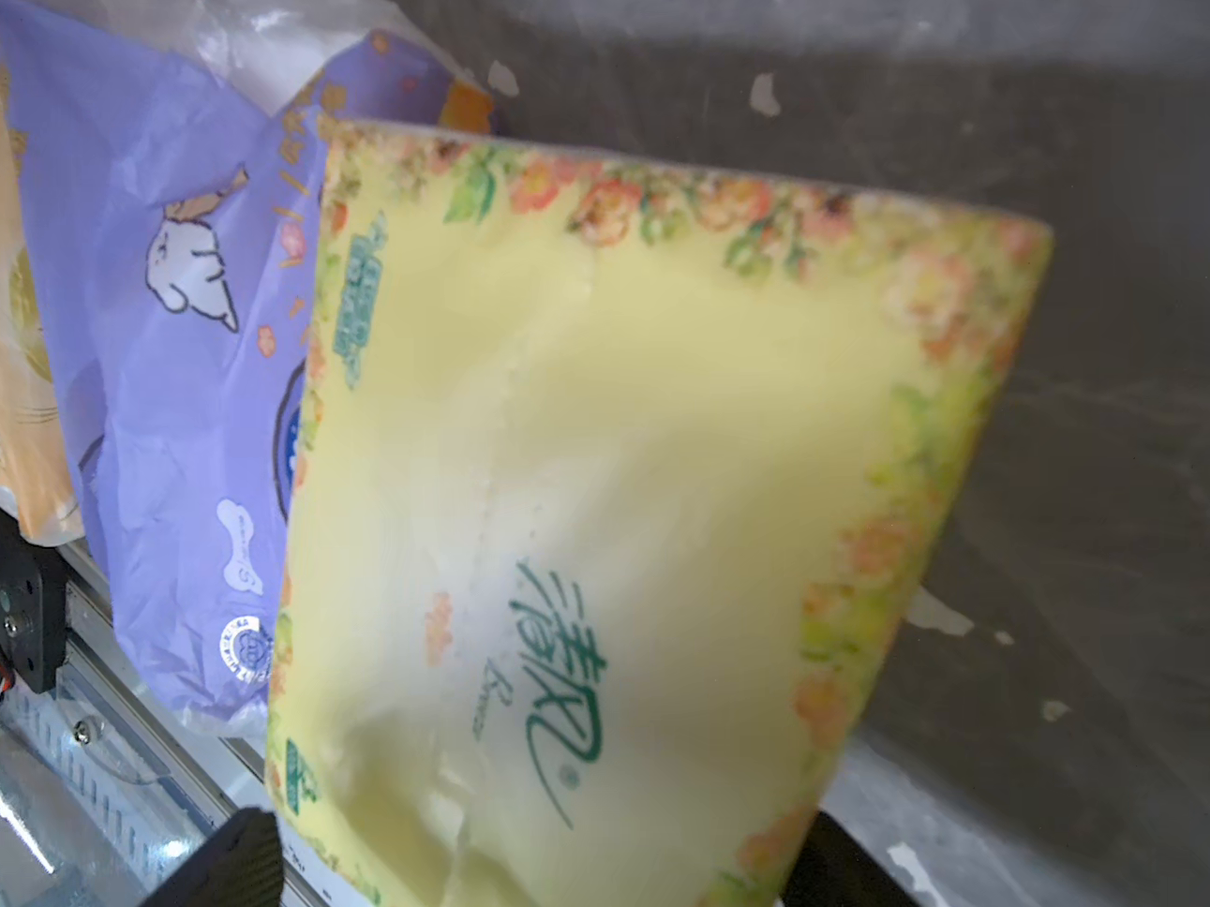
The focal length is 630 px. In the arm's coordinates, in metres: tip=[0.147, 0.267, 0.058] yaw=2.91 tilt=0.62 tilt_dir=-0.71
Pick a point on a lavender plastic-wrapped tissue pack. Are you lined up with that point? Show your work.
Lavender plastic-wrapped tissue pack: at (171, 71)
Spot straight below the gripper: (522, 843)
Offset right in the image ≈ -0.076 m
Offset up in the image ≈ 0.115 m
Image right, in the arm's axes = (cos(yaw), sin(yaw)) = (cos(2.91), sin(2.91)) = (-0.973, 0.230)
Image up, in the arm's axes = (-sin(yaw), cos(yaw)) = (-0.230, -0.973)
Move = offset right * image right + offset up * image up = -0.076 * (-0.973, 0.230) + 0.115 * (-0.230, -0.973) = (0.047, -0.129) m
Goal = tip + move = (0.147, 0.267) + (0.047, -0.129) = (0.194, 0.138) m
Length of the move = sqrt(0.047^2 + (-0.129)^2) = 0.137 m
Lined up (within 0.02 m)? 0.137 >= 0.02, so no
